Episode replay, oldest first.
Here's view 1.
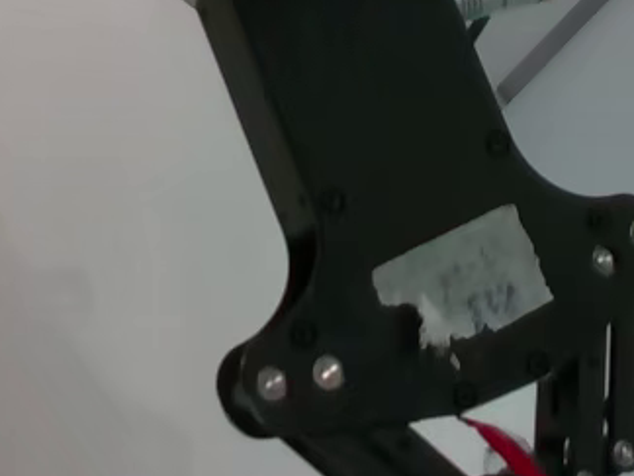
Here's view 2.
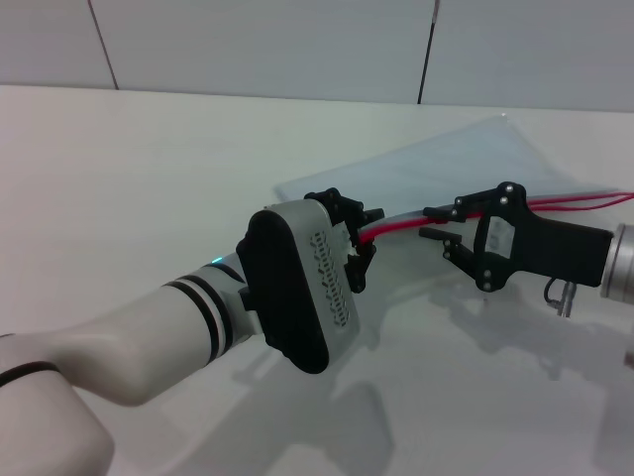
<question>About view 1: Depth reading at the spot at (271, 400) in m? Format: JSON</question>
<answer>{"answer_m": 0.137}</answer>
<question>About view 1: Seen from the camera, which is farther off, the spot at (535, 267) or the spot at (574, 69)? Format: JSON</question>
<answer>{"answer": "spot at (574, 69)"}</answer>
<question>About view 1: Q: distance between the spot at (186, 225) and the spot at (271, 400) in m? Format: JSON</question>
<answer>{"answer_m": 0.257}</answer>
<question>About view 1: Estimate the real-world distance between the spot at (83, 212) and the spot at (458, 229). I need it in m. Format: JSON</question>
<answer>{"answer_m": 0.221}</answer>
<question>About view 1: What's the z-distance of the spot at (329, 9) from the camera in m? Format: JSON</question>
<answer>{"answer_m": 0.149}</answer>
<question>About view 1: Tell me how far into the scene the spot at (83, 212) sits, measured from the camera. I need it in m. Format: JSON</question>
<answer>{"answer_m": 0.350}</answer>
